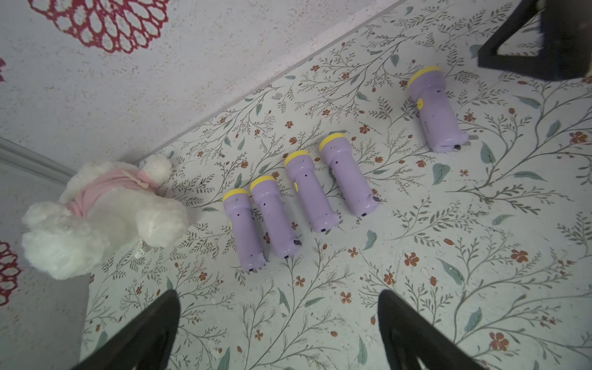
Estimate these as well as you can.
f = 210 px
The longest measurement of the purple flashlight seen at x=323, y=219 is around 121 mm.
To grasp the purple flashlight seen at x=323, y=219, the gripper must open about 37 mm.
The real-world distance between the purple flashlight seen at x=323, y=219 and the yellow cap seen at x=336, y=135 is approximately 120 mm.
